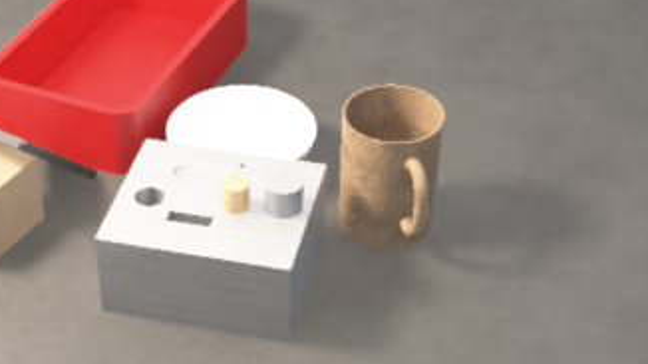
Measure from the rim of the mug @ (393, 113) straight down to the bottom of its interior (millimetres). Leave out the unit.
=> 100
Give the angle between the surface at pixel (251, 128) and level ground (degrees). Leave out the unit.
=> 31
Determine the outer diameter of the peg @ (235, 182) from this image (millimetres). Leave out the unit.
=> 20
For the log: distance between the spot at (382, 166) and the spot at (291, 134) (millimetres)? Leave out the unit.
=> 162
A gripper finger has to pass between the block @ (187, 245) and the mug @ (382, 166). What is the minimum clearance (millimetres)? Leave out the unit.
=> 18
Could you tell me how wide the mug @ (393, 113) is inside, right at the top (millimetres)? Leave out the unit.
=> 75
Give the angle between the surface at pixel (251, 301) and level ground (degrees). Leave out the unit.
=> 90
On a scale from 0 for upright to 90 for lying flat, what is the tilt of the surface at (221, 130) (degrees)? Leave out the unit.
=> 58
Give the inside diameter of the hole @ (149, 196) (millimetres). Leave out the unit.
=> 24
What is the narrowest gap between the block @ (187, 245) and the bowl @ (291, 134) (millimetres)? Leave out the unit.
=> 16
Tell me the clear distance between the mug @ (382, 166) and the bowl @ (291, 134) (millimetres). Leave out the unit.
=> 38
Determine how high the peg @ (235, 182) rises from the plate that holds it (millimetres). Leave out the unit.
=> 22
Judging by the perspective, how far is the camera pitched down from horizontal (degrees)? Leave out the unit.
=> 38
